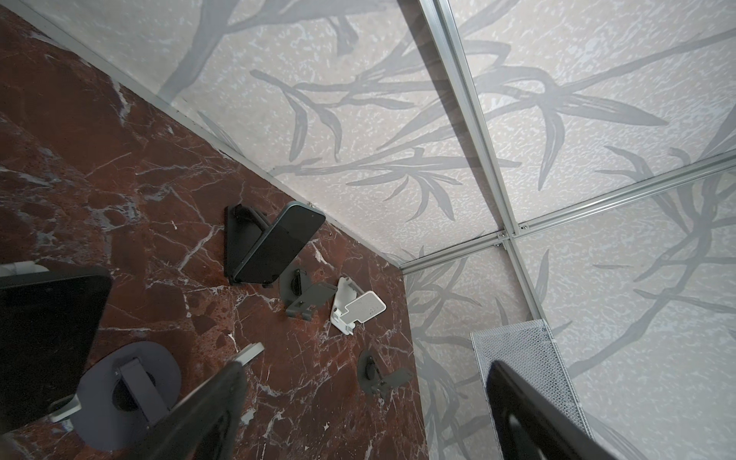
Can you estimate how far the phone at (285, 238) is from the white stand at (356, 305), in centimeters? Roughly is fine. Looks like 24 centimeters.
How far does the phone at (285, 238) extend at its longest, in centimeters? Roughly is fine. About 15 centimeters.
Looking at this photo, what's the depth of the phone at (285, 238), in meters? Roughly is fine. It's roughly 0.36 meters from the lens.
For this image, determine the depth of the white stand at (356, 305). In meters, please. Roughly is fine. It's roughly 0.53 meters from the lens.
